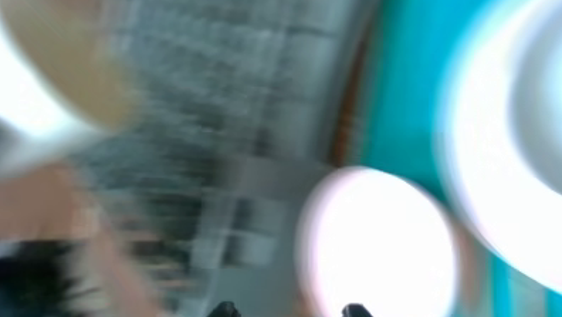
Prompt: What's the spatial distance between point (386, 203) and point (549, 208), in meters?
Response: 0.100 meters.

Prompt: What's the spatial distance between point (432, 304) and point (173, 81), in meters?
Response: 0.469 meters.

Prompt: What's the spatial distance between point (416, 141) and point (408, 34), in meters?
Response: 0.084 meters.

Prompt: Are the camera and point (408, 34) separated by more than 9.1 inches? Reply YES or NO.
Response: YES.

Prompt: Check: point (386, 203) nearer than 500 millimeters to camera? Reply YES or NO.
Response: YES.

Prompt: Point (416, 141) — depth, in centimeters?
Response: 34.4 centimeters.

